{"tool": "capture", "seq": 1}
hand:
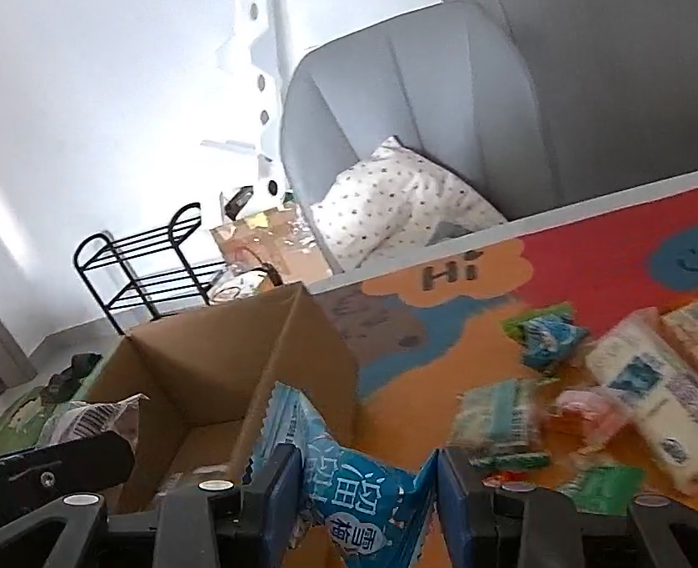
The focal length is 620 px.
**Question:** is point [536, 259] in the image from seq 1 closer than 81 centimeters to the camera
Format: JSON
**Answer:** {"result": true}

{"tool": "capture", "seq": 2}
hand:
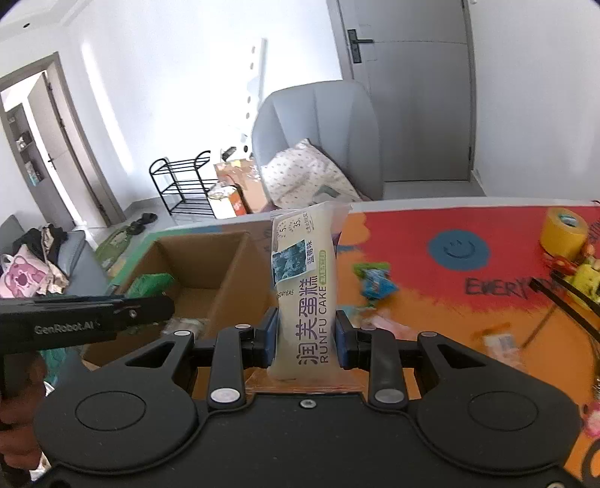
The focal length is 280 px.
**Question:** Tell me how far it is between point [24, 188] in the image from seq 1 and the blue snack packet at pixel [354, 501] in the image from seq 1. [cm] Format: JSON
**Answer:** {"result_cm": 277.5}

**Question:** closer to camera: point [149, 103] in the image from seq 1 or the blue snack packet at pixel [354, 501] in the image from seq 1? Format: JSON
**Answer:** {"result": "blue snack packet at pixel [354, 501] in the image from seq 1"}

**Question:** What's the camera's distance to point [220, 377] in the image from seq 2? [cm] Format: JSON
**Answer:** {"result_cm": 6.4}

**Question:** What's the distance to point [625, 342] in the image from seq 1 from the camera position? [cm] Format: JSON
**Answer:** {"result_cm": 33.1}

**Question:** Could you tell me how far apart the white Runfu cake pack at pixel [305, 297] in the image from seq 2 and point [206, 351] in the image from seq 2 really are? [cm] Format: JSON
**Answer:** {"result_cm": 5.8}

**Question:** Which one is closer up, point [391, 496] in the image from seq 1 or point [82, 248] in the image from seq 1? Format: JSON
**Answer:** {"result": "point [391, 496] in the image from seq 1"}

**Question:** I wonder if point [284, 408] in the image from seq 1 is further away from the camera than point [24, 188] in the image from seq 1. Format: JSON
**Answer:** {"result": false}

